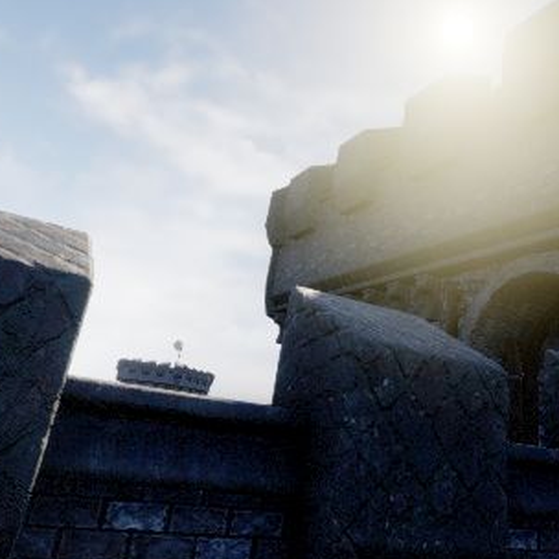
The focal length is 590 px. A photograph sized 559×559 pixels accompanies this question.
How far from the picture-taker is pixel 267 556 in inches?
161

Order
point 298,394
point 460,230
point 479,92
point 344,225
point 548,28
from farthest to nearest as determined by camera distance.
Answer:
point 344,225 → point 479,92 → point 460,230 → point 548,28 → point 298,394

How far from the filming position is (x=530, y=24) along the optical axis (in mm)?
8718

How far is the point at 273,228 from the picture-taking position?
1839 cm

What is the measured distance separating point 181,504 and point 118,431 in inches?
22.7

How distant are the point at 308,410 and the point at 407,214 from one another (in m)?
8.40

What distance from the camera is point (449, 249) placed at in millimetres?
10516

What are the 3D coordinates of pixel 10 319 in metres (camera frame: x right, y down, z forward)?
(-1.30, 0.15, 3.19)

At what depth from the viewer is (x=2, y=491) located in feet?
10.2

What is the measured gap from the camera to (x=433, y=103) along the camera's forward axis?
36.1 ft

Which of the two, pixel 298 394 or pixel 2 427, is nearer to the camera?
pixel 2 427

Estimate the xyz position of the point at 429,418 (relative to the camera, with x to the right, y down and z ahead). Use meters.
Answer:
(1.03, 0.90, 4.08)

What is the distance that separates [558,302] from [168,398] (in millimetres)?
8228

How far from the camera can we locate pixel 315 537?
386cm

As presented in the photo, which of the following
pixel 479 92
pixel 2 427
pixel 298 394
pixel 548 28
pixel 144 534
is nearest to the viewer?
pixel 2 427

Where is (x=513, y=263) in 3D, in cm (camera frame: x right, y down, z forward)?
(388, -27, 939)

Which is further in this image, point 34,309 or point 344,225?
point 344,225

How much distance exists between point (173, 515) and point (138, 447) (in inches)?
17.7

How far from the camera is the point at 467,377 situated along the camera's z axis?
4.26 metres

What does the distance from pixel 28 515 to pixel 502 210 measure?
312 inches

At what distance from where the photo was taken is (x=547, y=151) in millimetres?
8586

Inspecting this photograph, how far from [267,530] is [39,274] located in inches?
84.4

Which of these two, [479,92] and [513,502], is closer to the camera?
[513,502]
